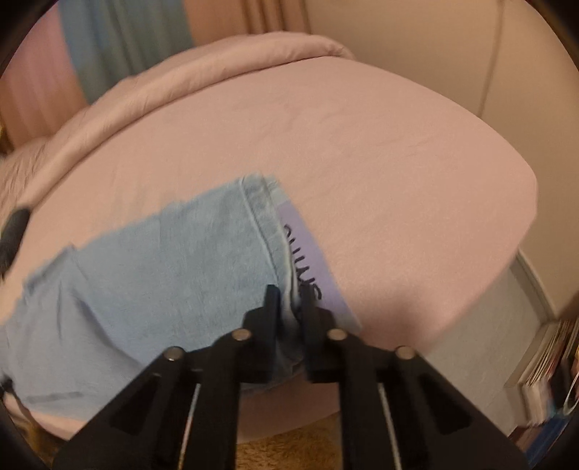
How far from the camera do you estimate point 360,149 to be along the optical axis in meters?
0.210

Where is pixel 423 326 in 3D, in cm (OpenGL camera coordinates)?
(8.3, -5.5, -11.2)

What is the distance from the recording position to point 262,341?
0.078 m

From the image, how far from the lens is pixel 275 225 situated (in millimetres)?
158

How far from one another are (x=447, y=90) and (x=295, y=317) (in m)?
0.913

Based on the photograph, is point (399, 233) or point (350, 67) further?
point (350, 67)

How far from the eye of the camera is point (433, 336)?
107 millimetres

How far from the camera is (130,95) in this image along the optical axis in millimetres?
422

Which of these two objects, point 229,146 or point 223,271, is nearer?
point 223,271

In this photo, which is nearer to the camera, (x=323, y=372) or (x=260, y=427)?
(x=323, y=372)

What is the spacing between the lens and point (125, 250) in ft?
0.550

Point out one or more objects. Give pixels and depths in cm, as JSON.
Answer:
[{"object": "lilac label", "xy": [307, 260], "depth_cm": 14.6}, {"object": "rolled pink duvet", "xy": [202, 83], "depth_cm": 46.3}]

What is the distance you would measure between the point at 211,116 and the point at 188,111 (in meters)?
0.104

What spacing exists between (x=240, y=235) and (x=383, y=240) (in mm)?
102

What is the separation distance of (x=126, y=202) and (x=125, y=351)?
0.189m

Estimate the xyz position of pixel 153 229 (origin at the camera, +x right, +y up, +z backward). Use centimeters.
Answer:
(-12.5, 0.8, -17.6)

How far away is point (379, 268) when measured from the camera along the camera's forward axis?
0.138 m

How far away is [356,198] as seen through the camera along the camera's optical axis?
173 millimetres
